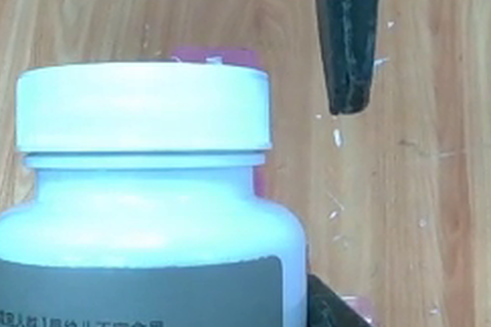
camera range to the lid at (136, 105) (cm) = 10.3
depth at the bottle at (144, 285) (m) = 0.099
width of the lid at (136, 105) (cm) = 1.1
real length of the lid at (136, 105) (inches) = 1.4
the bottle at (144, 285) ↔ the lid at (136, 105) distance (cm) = 2.3
